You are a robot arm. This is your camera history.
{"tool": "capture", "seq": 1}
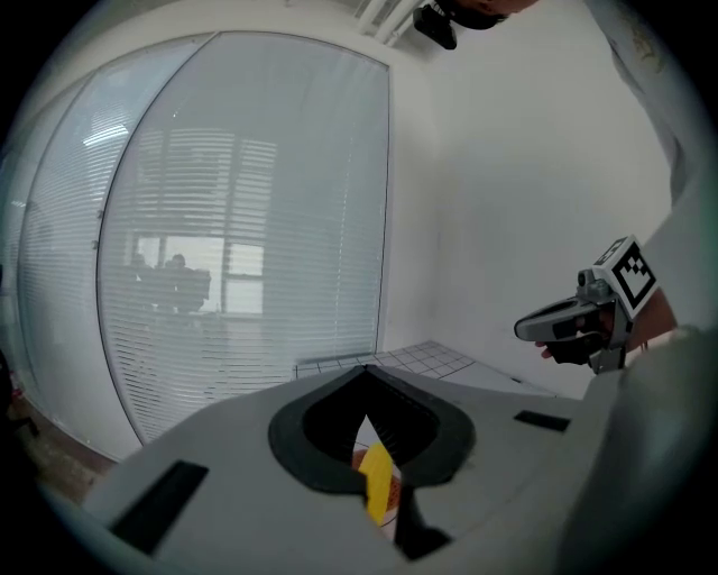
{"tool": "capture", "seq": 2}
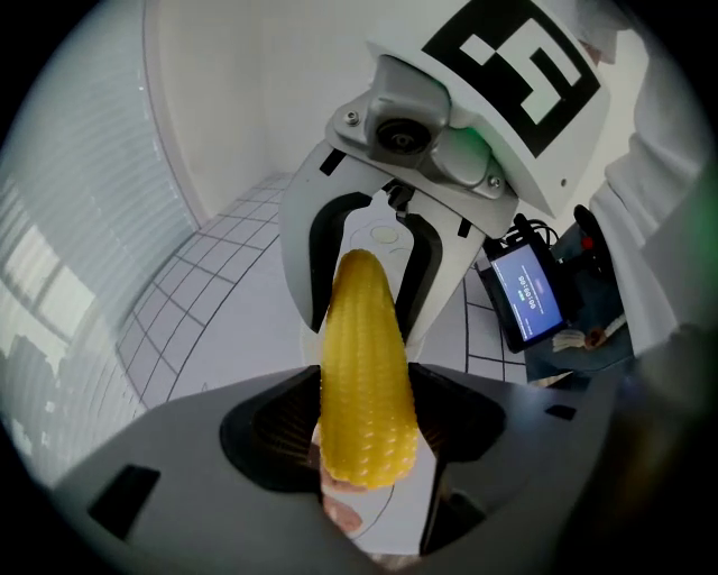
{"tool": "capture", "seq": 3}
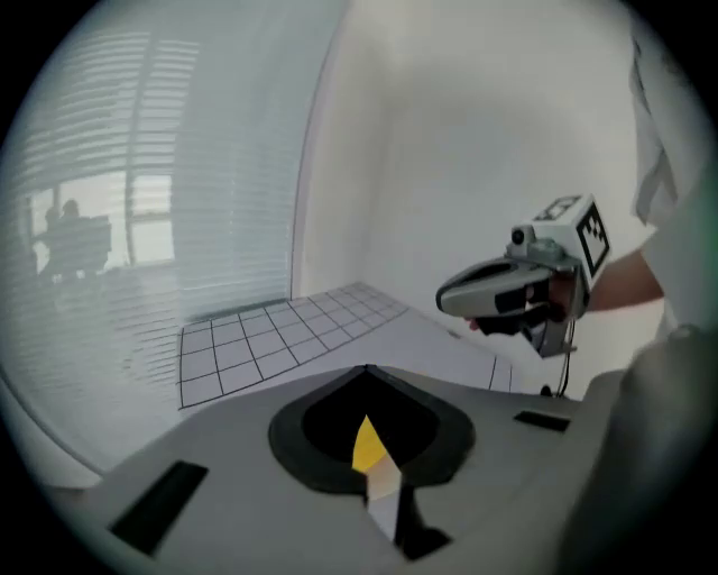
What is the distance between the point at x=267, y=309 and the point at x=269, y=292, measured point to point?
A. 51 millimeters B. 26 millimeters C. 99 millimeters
A.
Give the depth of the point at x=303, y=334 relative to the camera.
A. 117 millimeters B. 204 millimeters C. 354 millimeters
C.
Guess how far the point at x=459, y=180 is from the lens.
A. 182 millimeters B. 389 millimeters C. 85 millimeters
B.
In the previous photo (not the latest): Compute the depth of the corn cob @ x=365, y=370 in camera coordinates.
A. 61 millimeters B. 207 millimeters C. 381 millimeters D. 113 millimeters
A.
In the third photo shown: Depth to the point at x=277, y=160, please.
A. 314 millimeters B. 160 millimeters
A.
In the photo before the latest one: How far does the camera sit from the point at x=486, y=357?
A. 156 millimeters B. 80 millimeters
A.
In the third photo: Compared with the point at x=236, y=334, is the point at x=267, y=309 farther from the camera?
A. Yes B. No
A.
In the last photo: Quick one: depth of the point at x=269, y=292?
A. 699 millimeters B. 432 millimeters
B.
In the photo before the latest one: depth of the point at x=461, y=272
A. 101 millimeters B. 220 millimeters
A.
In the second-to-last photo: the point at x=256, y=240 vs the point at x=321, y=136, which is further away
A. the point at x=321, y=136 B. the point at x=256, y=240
A.
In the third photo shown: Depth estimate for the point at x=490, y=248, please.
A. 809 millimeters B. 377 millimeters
B.
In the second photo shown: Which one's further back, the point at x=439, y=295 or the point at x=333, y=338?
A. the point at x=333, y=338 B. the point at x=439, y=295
B.
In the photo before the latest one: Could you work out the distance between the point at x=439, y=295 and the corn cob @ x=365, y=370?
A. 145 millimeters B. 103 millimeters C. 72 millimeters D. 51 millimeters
C.
